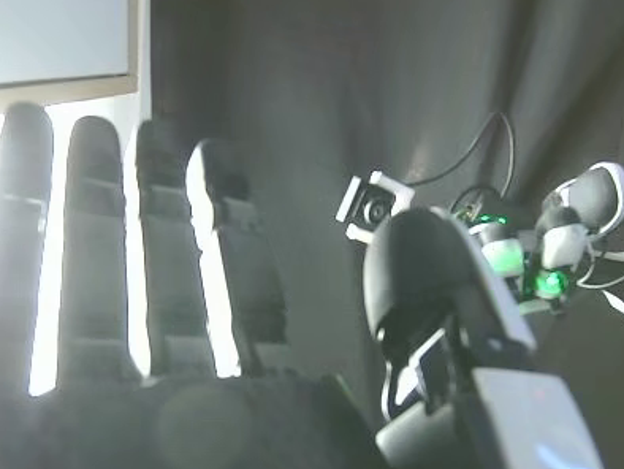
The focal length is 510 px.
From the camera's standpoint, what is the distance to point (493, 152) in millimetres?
863

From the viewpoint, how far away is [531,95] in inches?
32.81

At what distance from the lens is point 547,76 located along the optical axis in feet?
2.698

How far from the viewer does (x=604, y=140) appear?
0.835 m

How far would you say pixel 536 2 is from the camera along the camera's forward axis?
0.814 metres

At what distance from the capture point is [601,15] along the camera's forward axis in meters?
0.793

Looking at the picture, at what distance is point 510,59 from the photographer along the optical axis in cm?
83.9

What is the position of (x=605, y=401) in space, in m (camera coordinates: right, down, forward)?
(0.539, 0.303, 0.915)

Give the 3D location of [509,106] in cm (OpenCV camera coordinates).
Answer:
(30.6, -19.6, 84.7)

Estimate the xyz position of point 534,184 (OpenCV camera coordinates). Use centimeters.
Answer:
(35.9, -7.9, 86.6)

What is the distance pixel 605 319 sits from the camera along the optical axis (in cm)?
87.8

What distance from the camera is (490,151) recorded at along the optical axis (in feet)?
2.831
